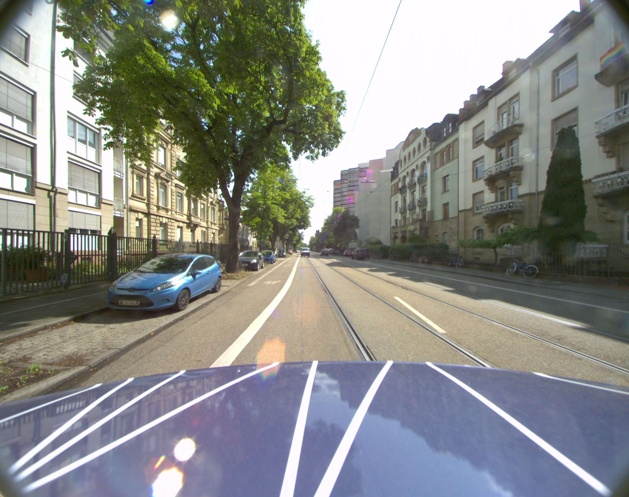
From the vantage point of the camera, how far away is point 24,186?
11.3 m

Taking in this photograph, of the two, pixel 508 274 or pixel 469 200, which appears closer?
pixel 508 274

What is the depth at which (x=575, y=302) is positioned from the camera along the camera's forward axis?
705 cm

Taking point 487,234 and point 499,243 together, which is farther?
point 487,234

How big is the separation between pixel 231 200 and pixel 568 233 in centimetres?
1678

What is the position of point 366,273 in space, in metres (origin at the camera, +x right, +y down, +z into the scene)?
(3.42, 1.50, 14.88)

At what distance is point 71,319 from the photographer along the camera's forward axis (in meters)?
5.09

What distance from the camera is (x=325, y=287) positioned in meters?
9.56

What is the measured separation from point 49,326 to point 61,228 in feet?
41.4

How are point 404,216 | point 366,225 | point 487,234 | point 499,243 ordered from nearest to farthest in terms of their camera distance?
point 499,243 < point 487,234 < point 404,216 < point 366,225

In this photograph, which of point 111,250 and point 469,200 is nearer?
point 111,250

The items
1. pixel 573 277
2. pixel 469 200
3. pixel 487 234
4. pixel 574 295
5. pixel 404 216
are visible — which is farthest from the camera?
pixel 404 216

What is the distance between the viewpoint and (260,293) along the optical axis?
28.6 feet

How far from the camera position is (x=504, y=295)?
8131 mm

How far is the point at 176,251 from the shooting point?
46.8 ft

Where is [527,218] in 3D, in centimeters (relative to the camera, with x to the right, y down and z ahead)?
(1665, -253, 1738)

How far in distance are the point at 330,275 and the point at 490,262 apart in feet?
56.2

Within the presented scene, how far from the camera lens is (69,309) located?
5.83 metres

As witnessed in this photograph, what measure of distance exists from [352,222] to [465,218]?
37813 millimetres

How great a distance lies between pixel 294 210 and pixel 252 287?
19331 mm

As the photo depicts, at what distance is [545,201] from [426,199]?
2052cm

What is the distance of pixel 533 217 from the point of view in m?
17.2

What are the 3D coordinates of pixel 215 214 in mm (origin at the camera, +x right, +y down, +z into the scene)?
(-15851, -5745, 34946)
